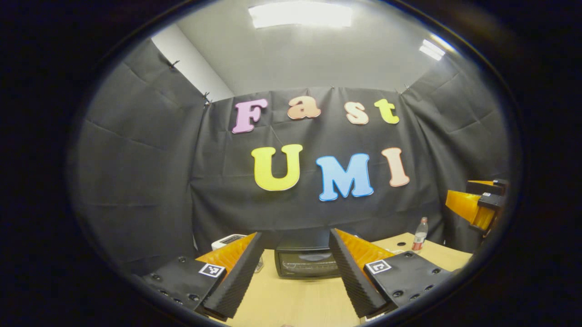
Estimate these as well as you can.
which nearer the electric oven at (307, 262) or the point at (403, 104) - The electric oven at (307, 262).
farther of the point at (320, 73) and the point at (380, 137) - The point at (320, 73).
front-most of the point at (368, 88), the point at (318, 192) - The point at (318, 192).
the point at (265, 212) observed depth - 87.7 cm.
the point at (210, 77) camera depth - 163.1 cm.
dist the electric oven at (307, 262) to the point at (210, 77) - 272.1 cm.
